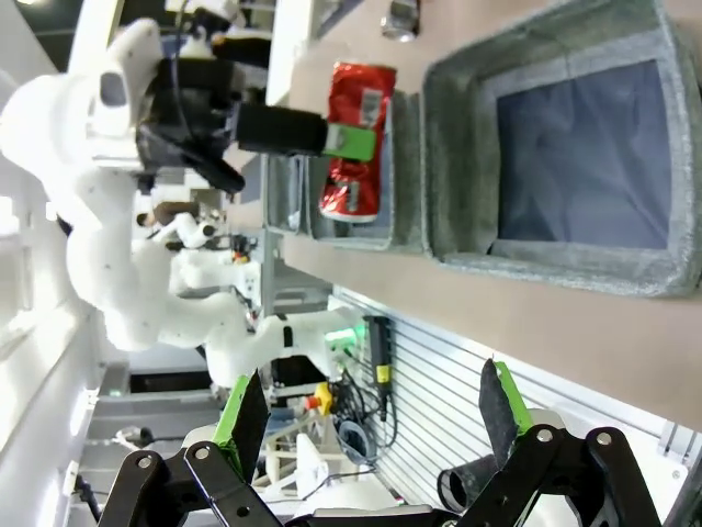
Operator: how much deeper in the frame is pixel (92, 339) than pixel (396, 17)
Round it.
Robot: 460 cm
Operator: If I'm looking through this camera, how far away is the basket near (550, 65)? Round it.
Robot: 32 cm
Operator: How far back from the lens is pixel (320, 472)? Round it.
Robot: 108 cm
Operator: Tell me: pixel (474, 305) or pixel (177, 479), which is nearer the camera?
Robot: pixel (177, 479)
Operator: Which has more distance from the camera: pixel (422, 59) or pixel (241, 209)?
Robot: pixel (241, 209)
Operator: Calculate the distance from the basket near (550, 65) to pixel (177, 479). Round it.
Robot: 43 cm
